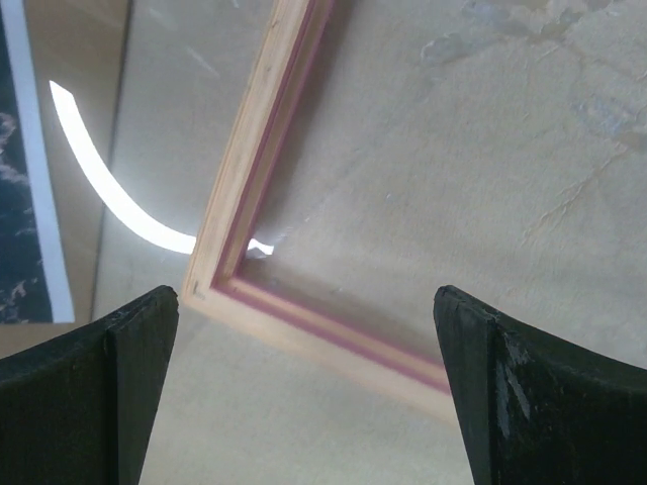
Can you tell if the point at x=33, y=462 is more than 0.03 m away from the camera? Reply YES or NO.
YES

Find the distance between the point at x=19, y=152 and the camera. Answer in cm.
Close to 27.1 cm.

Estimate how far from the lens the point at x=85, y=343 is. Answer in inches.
I'd say 3.6 in.

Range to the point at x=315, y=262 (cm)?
The point at x=315, y=262 sits about 24.2 cm away.

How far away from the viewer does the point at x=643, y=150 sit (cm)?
Maybe 20.2 cm.

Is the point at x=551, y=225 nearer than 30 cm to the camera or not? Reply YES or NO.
YES

